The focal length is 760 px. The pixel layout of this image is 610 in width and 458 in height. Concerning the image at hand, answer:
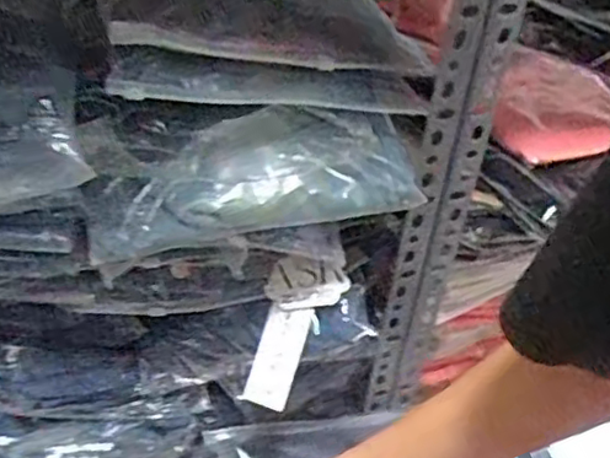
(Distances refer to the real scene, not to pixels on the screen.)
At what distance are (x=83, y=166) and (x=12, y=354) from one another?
0.24 metres

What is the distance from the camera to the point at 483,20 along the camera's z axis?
0.53 m

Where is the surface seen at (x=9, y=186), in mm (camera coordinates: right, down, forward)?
(-194, -28, 489)

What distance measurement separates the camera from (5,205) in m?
0.51

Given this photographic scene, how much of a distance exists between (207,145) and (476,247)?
26.2 cm

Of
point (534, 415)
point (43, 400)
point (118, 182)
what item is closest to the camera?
point (534, 415)

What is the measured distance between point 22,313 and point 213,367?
0.17 m

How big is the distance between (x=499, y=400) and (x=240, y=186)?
228 mm

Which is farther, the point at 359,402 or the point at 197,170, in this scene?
the point at 359,402

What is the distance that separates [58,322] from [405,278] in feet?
0.99

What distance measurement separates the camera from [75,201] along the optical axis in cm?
53.2

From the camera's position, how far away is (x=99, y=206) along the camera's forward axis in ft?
1.76

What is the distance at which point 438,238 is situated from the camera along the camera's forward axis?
64.1 cm

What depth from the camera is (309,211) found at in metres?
0.56

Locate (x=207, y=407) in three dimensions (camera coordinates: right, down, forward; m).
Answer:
(-0.090, 0.163, 0.686)

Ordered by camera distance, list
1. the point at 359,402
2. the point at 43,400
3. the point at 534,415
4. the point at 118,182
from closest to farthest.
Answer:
the point at 534,415 < the point at 118,182 < the point at 43,400 < the point at 359,402

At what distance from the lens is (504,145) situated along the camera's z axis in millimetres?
692

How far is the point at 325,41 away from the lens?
56.8 centimetres

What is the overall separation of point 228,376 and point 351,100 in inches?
10.73

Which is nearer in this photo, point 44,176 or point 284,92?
point 44,176

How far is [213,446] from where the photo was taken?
72.4 cm

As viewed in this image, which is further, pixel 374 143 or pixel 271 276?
pixel 271 276

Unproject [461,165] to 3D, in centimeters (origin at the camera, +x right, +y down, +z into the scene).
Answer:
(12.3, -5.0, 60.7)
